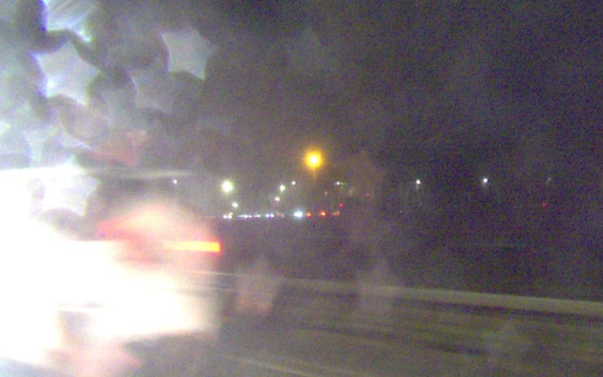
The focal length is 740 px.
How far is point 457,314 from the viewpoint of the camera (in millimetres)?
6484

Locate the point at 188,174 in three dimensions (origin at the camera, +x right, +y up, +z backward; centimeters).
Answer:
(-91, 10, -623)

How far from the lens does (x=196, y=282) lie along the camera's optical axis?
20.4 feet

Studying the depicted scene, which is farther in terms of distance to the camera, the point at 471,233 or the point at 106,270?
the point at 471,233

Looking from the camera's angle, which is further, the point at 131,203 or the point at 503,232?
the point at 503,232

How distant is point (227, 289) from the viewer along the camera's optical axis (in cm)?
644

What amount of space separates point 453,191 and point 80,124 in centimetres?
1081

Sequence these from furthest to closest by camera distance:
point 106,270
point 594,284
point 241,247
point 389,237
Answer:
point 389,237 > point 594,284 > point 241,247 > point 106,270

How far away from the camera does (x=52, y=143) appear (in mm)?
5869

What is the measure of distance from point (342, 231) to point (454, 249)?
4.34 meters

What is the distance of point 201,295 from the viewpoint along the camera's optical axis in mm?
6213

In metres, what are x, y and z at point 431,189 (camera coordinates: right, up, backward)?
(2.76, -0.03, -15.44)

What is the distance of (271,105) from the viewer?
2.56 meters

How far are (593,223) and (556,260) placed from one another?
122cm

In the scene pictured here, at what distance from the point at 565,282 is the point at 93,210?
7.17 metres

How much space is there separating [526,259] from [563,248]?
2.28ft

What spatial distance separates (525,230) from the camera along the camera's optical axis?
11.6m

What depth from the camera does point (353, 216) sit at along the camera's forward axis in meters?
16.7

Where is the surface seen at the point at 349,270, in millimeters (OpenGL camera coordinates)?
(937, -1521, -14020)

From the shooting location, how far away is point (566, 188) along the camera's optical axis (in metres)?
12.1

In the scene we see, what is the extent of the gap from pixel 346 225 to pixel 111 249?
34.9 ft

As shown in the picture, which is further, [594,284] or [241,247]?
[594,284]

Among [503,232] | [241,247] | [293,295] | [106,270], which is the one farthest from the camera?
[503,232]
